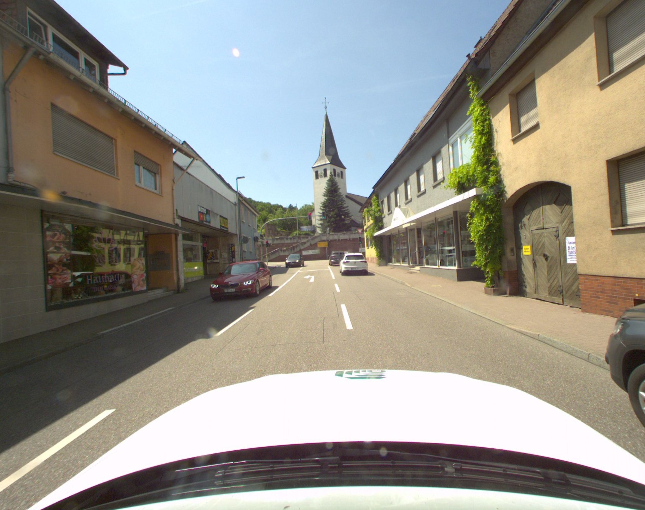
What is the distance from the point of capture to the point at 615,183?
5241 millimetres

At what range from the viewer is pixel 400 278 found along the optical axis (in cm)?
1559

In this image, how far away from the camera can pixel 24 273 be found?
7.85 metres

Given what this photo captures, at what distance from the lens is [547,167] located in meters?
6.71

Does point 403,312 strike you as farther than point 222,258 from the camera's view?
No

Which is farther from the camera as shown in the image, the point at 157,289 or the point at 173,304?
the point at 157,289

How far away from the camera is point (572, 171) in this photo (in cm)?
599

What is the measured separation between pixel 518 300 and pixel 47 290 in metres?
11.9

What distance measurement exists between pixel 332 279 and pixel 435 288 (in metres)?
7.02

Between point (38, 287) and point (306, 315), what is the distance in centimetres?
633

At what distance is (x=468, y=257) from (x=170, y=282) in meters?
13.3

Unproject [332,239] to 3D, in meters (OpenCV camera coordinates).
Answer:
(2.32, -3.02, 63.71)

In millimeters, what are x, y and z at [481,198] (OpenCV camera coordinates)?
(4811, -1670, 8951)

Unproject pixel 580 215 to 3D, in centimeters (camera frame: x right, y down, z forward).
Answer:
(529, -79, 586)

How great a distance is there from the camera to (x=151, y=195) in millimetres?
13525

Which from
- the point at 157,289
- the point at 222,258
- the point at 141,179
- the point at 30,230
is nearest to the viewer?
the point at 30,230

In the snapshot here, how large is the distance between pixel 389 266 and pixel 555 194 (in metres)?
17.4

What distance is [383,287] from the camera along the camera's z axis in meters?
13.0

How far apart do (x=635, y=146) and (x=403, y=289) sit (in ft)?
27.3

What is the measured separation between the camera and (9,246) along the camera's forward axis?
7.57 meters

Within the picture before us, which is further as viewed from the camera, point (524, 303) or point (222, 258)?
point (222, 258)

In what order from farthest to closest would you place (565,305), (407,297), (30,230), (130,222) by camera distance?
(130,222) > (407,297) > (30,230) > (565,305)

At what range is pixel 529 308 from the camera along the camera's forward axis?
682 centimetres
